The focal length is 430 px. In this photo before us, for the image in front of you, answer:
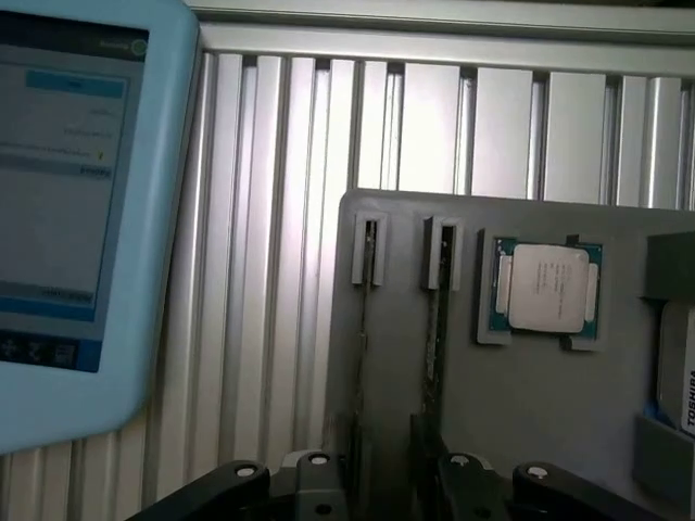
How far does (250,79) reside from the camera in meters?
0.237

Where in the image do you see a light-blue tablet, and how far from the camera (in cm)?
[75, 206], 20.3 cm

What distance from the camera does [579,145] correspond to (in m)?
0.230

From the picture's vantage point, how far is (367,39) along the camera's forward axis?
0.762ft

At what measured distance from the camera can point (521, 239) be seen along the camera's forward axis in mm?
221

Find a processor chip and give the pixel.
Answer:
(544, 287)

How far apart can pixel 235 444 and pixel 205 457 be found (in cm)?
1.8

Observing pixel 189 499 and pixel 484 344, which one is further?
pixel 484 344

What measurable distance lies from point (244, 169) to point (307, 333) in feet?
0.316

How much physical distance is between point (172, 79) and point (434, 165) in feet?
0.453

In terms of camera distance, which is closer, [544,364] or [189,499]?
[189,499]

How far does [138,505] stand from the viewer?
232 millimetres

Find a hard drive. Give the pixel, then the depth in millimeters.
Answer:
(680, 379), 198 millimeters

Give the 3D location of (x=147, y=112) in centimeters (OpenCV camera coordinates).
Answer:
(-9.4, -7.3, 20.1)

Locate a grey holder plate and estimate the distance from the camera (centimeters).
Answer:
[521, 433], 22.1 centimeters

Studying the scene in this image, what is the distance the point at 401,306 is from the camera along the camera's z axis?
0.733ft

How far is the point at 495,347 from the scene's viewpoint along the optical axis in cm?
22.2

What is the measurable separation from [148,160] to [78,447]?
166 mm

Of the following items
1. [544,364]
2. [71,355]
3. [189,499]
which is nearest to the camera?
[189,499]

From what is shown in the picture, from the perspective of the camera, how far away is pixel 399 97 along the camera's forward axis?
0.234 metres

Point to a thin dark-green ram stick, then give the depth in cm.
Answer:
[436, 325], 20.9 cm

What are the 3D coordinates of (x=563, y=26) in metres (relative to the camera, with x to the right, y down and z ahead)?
(0.117, -0.129, 0.228)
